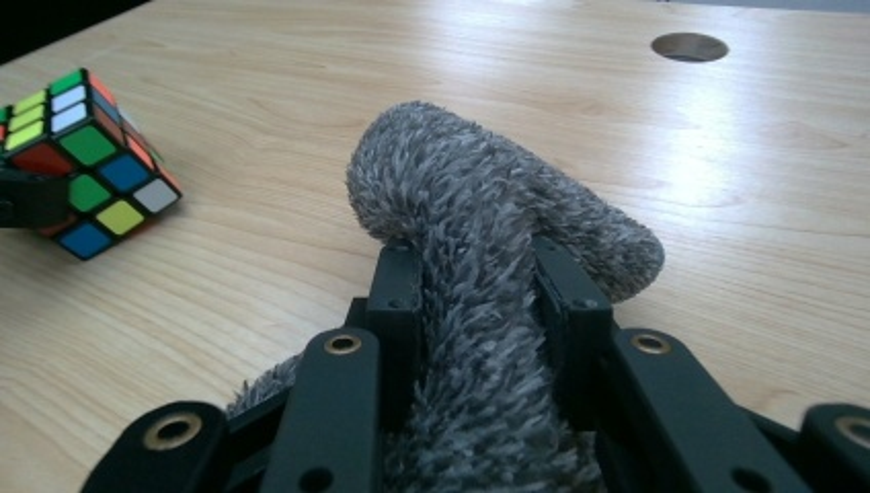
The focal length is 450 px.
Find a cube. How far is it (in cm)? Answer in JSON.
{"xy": [89, 165], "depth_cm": 19.3}
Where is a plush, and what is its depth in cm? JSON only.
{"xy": [483, 206], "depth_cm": 9.0}
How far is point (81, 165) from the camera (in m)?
0.191
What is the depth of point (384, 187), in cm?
10.7
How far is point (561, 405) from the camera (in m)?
0.076
